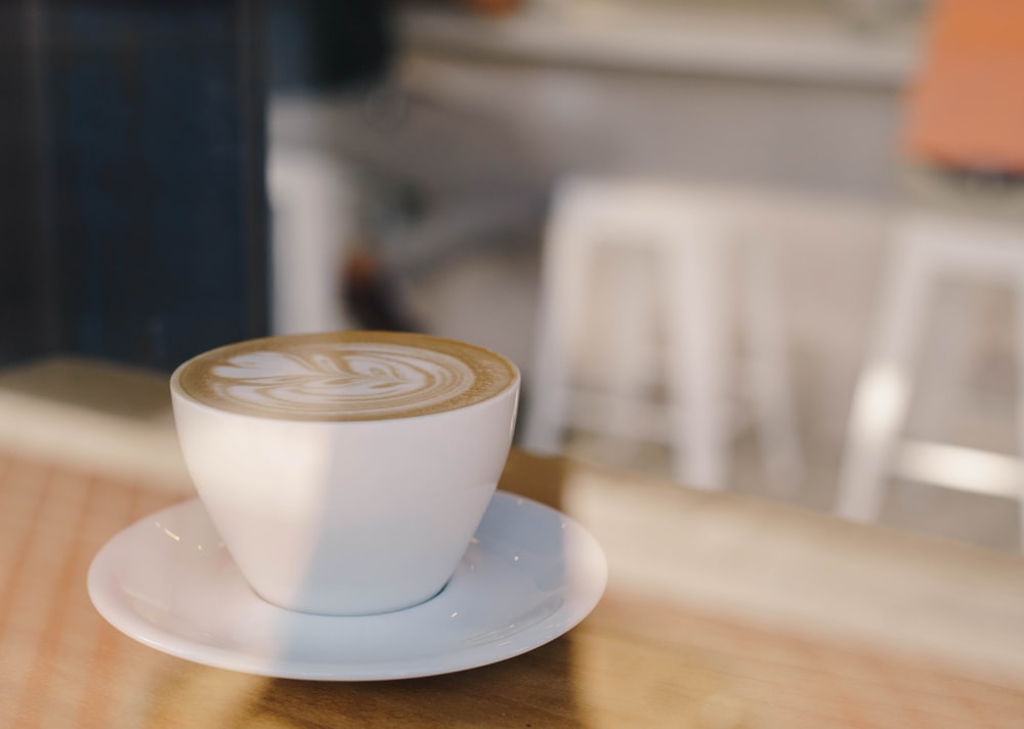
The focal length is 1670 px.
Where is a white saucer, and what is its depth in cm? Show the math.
Location: (409, 643)
Opposite edges: (93, 602), (601, 594)
Span in the image = √((601 − 93)² + (602 − 594)²) = 508 px
Actual span ≈ 15.4 cm
Depth = focal length × actual span / span in the image = 1670 × 15.4 / 508 = 50.6 cm
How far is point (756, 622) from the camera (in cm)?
54.7
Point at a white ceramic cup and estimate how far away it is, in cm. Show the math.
Location: (346, 461)
Opposite edges: (186, 461), (503, 461)
Span in the image = 503 − 186 = 317 px
Actual span ≈ 9.4 cm
Depth = focal length × actual span / span in the image = 1670 × 9.4 / 317 = 49.5 cm
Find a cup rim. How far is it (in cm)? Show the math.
Location: (360, 422)
Opposite edges: (170, 382), (520, 379)
Span in the image = √((520 − 170)² + (382 − 379)²) = 350 px
Actual span ≈ 10.8 cm
Depth = focal length × actual span / span in the image = 1670 × 10.8 / 350 = 51.5 cm
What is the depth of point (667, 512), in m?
0.64
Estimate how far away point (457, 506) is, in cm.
50.4
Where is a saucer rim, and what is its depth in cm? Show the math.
Location: (353, 670)
Opposite edges: (108, 620), (599, 600)
Span in the image = √((599 − 108)² + (620 − 600)²) = 491 px
Actual span ≈ 14.1 cm
Depth = focal length × actual span / span in the image = 1670 × 14.1 / 491 = 48.0 cm
